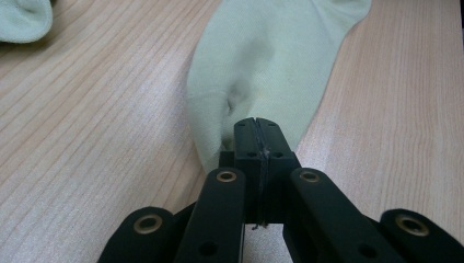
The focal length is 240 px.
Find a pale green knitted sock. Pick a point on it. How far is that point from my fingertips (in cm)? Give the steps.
Where the fingertips would meet: pixel (252, 147), depth ≈ 11.4 cm
Pale green knitted sock: pixel (269, 43), depth ≈ 13.7 cm
Forward = object depth - fingertip depth = 13.7 - 11.4 = 2.3 cm
Right of the fingertips ≈ 1.2 cm
Down from the fingertips ≈ -5.9 cm
Distance = sqrt(forward^2 + right^2 + down^2) = sqrt(2.3^2 + 1.2^2 + (-5.9)^2) = 6.4 cm
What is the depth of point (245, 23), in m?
0.124
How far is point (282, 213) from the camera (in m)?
0.078
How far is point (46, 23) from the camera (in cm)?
11.7
